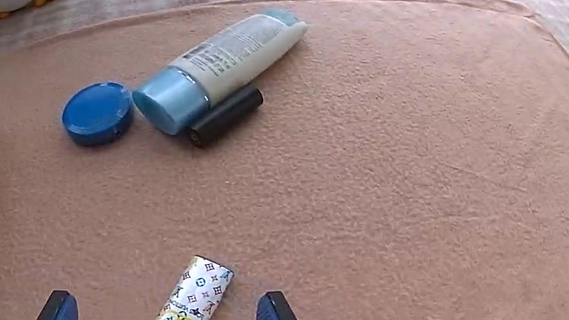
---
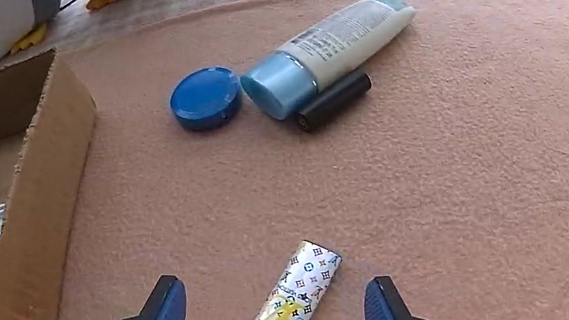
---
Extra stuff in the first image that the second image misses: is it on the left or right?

right

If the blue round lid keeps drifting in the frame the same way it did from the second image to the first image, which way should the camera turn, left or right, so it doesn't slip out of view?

left

